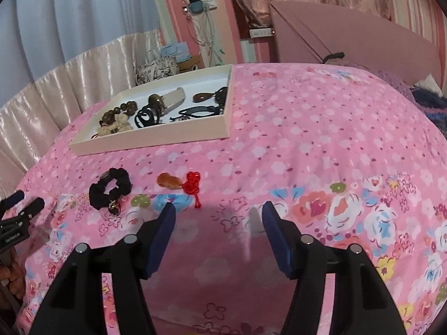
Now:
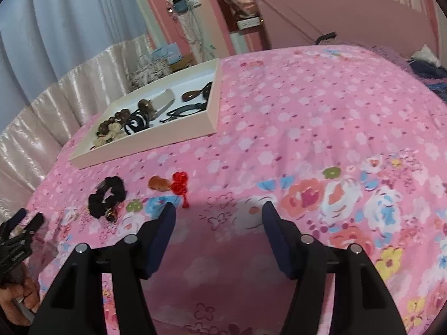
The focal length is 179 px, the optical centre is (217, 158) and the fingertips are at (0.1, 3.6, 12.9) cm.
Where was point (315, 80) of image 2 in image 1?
[325, 99]
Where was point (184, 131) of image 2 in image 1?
[197, 132]
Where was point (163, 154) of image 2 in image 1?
[173, 152]
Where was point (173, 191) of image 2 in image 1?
[184, 190]
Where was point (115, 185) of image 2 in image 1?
[121, 177]
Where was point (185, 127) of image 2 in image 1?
[198, 128]
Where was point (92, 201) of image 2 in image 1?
[93, 191]
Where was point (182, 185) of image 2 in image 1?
[195, 185]
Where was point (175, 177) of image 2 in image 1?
[189, 176]
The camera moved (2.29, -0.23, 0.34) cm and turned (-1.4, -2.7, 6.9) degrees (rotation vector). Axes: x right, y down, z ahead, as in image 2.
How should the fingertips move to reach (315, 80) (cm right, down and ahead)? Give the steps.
Same point in image 1: (325, 99)
Lens distortion: too large to triangulate
Estimated depth ≈ 22.5 cm
Right of the camera ≈ 14.8 cm
Down from the camera ≈ -11.9 cm
From the fingertips = (right, down, depth) - fingertips = (14.8, -11.9, 22.5) - (0.1, 3.6, 12.9) = (14.7, -15.5, 9.6) cm
Between the fingers? no
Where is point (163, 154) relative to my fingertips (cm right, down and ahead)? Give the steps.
Same point in image 1: (173, 152)
Lens distortion: small
Without the rotation = (173, 152) rotated by (1.4, 2.7, -6.9) degrees = (181, 152)
Shift in x = 181 - 163 = 18 px
Pixels from centre = 181 - 217 = -36 px
Depth = (focal length · move right - pixels from centre · move ahead) / shift = (179 · 2.29 - (-36) · 0.34) / 18 = (409.91 - (-12.24)) / 18 = 422.15 / 18 = 23.5 cm
Right of the camera ≈ -7.3 cm
Down from the camera ≈ -0.5 cm
From the fingertips = (right, down, depth) - fingertips = (-7.3, -0.5, 23.5) - (0.1, 3.6, 12.9) = (-7.4, -4.1, 10.6) cm
Between the fingers? no
